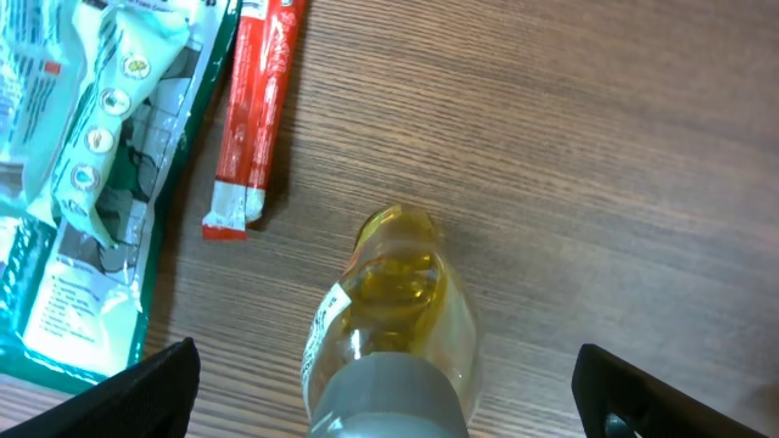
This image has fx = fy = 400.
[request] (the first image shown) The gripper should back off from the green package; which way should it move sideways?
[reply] right
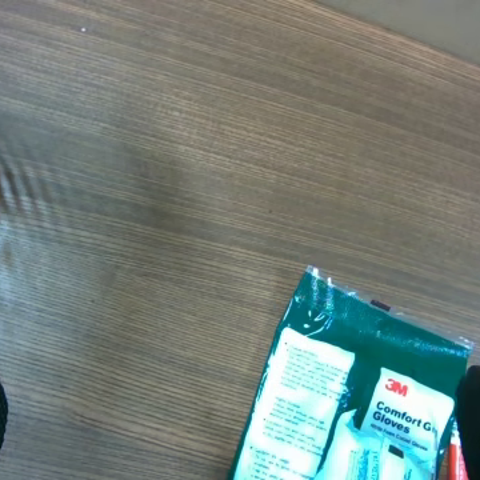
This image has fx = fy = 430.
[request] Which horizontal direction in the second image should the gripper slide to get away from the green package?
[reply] left
